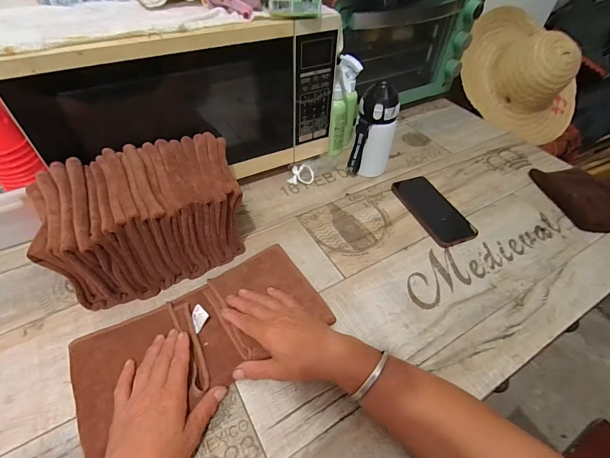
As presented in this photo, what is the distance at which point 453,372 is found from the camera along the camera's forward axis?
15.30 inches

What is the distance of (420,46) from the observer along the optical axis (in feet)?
2.517

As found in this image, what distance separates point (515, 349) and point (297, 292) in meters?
0.290

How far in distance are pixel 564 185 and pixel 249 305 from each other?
23.52 inches

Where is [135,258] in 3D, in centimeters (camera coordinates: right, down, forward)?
(-21.0, 3.7, 39.6)

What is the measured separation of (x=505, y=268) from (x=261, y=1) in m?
0.534

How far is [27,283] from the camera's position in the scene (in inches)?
18.00

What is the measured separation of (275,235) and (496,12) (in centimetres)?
89.4

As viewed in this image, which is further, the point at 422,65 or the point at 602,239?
the point at 422,65

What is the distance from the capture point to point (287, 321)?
0.372m

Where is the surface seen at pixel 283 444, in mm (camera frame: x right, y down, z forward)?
(-22, 227, 337)

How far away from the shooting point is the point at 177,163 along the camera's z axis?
430 mm

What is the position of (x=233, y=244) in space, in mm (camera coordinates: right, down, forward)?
(-107, 23, 477)

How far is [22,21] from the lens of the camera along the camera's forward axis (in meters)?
0.392

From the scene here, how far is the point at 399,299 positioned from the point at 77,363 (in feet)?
1.344

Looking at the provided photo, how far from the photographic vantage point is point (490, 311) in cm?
44.7

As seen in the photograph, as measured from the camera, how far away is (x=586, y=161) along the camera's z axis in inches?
45.68

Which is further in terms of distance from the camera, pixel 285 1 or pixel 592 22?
pixel 592 22

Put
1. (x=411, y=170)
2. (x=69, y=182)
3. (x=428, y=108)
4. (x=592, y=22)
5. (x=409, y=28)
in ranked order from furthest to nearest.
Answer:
(x=592, y=22) > (x=428, y=108) > (x=409, y=28) > (x=411, y=170) > (x=69, y=182)

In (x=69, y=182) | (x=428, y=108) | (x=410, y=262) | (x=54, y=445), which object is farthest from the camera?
(x=428, y=108)

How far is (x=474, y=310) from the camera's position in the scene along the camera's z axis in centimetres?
44.8

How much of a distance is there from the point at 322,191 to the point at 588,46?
1250 mm

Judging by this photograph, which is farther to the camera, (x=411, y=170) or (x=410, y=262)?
(x=411, y=170)
